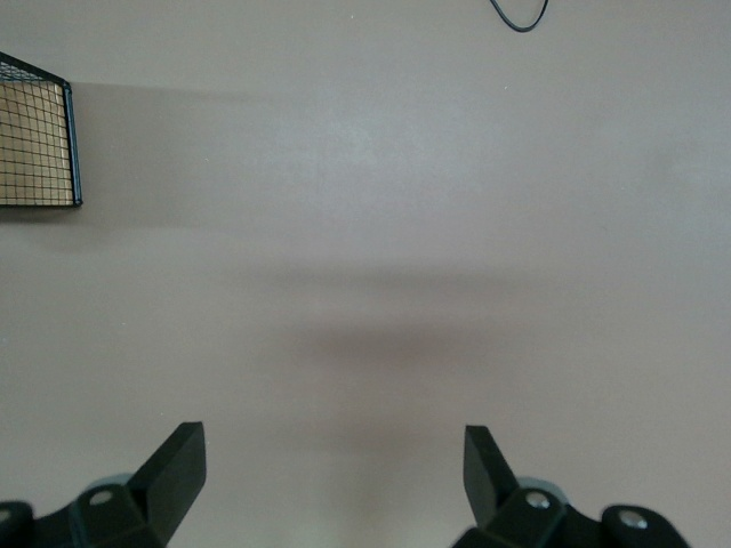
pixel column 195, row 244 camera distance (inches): 23.1
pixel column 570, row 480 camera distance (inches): 25.0
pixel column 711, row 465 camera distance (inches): 24.8
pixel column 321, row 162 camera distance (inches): 22.4
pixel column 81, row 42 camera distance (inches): 21.6
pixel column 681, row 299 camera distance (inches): 23.4
